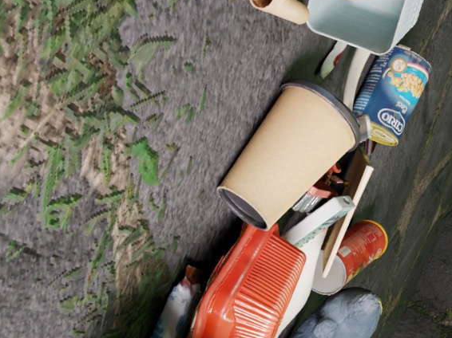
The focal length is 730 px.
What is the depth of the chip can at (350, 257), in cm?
116.3
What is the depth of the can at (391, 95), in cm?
95.6
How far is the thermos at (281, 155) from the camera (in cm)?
68.9
